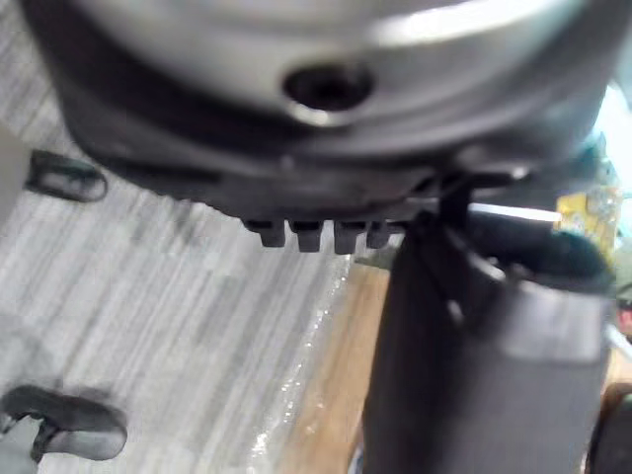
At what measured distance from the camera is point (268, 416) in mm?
761

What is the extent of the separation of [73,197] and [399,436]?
24.78 inches

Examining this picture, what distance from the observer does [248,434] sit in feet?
2.48

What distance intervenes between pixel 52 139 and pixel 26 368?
40.0 centimetres

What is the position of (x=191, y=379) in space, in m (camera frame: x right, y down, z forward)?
(-0.299, 0.273, 0.648)

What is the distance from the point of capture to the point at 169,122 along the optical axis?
0.155 feet

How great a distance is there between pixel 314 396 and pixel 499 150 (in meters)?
0.72

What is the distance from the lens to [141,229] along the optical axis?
0.56 m

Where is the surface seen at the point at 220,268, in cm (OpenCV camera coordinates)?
(-23.4, 3.0, 64.3)

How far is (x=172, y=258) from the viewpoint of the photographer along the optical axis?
1.947 ft

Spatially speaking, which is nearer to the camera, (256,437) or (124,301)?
(124,301)

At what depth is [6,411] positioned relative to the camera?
0.46m

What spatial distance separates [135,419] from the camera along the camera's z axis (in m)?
0.60

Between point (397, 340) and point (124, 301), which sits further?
point (124, 301)

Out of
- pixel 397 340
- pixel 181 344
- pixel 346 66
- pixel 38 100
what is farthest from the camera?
pixel 181 344

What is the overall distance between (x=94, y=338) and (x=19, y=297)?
0.439 ft

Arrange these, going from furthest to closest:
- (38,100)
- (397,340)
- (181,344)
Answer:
(181,344) > (38,100) > (397,340)

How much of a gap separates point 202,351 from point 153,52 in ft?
2.29

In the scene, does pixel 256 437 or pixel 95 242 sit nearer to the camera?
pixel 95 242

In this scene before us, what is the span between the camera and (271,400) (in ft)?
2.54

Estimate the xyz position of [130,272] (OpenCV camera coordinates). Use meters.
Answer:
(-0.376, 0.034, 0.564)

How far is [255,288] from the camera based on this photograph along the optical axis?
2.275 feet

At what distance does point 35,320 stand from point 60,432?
0.20 m
